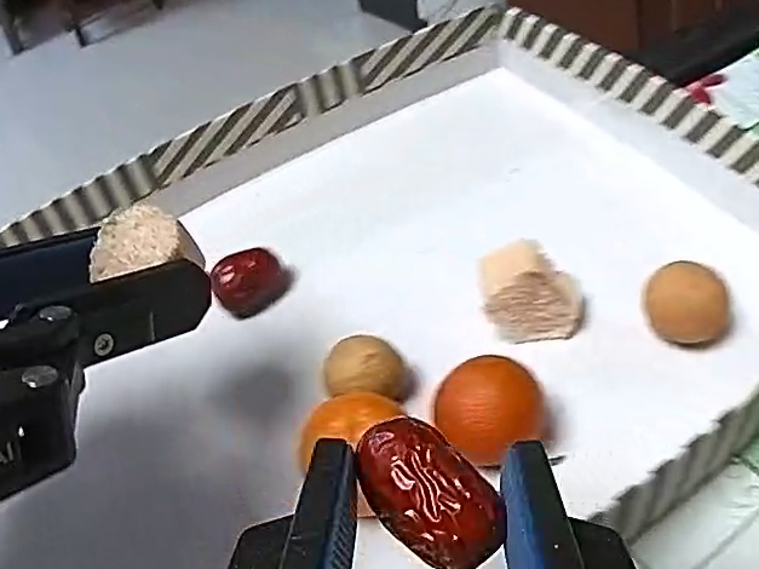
If someone named the wrong side of the wrinkled red date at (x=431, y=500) for the brown round fruit at (x=686, y=303) from the camera's view, which side would the error say: left or right?
Answer: left
From the camera's view, a person staring at the brown round fruit at (x=686, y=303) hears 'look at the wrinkled red date'. Which way do they turn, right or left?
Answer: left
Scanning the photo from top to bottom, do you reach the brown round fruit at (x=686, y=303) after the wrinkled red date?
Answer: no
If a torch held at the camera lights two identical objects, which ends up lit more strongly, the brown round fruit at (x=686, y=303) or the wrinkled red date?
Answer: the wrinkled red date
Dragging both straight at the camera, does the brown round fruit at (x=686, y=303) reach it before the wrinkled red date?
Answer: no
